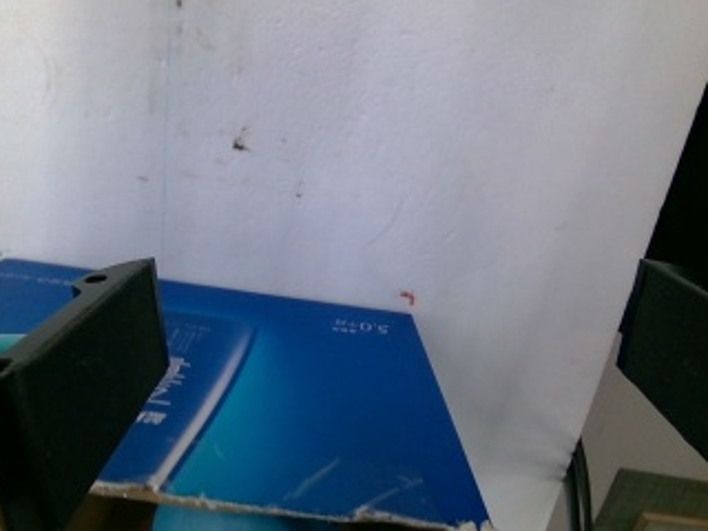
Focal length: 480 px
Q1. Say the depth of pixel [220, 474]. Give it in centimetres.
A1. 15.0 cm

Q2. Measure pixel [122, 246] to the box at [302, 410], straight line. Give it in centimetres.
A2. 16.2 cm

Q3. how far pixel [348, 485] from pixel [543, 213]
Give it in centimetres.
A3. 20.8 cm

Q4. distance camera the box at [302, 410]
Give it in centimetres.
A4. 19.1 cm

Q5. Compared to pixel [348, 485], how much farther from the lens is pixel [386, 304], in centimetres?
A5. 14.9 cm

Q6. checking depth order, pixel [691, 206] or pixel [122, 246] nearer the camera?
A6. pixel [122, 246]

Q7. What's the z-distance of pixel [543, 213] from the camera, in centimetres?
A7. 29.3 cm

Q8. From this vantage point, how far off is pixel [158, 149], in centimetres?
A8. 26.5 cm

